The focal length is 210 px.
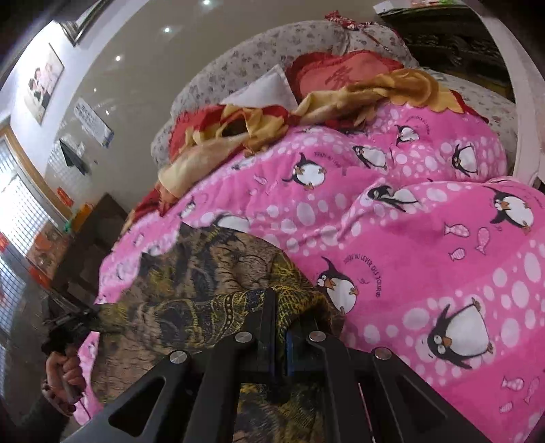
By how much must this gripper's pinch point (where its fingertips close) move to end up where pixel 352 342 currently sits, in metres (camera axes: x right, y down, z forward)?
(0.057, 0.039, 0.007)

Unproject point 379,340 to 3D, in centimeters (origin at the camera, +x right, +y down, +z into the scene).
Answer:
(7.4, 7.0, 12.3)

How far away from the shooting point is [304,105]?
0.333 meters

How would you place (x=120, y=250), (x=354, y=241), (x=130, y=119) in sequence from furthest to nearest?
1. (x=130, y=119)
2. (x=120, y=250)
3. (x=354, y=241)

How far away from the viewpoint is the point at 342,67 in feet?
1.650

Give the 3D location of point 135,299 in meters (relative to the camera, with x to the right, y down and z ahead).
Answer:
(-0.238, 0.100, 0.294)

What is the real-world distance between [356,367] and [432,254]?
115 millimetres

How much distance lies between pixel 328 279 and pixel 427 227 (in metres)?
0.098

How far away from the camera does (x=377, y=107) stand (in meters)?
0.288

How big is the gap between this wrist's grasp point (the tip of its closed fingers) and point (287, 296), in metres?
0.025

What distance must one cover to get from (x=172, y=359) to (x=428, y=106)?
15.39 inches

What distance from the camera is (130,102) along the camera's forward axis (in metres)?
0.903

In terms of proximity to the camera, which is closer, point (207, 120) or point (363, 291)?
point (363, 291)

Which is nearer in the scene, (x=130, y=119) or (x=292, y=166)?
(x=292, y=166)

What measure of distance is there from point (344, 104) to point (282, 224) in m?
0.261

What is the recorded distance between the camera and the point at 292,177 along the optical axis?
228mm

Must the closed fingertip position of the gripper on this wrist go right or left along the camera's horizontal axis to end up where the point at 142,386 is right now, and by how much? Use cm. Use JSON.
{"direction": "left", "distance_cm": 4.4}

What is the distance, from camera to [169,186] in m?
0.353

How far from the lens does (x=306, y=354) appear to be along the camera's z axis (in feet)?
0.236

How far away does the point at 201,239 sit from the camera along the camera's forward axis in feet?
0.733

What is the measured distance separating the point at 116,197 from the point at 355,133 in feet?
6.338

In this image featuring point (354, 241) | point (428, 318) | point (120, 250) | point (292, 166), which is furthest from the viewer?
point (120, 250)

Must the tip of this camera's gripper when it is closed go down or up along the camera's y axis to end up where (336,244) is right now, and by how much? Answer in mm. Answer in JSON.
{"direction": "up", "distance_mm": 33}

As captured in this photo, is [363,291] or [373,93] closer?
[363,291]

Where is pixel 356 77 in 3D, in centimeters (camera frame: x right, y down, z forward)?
(25.7, -50.9, 47.1)

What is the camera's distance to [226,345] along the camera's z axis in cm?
7.2

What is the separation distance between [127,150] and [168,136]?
67.7cm
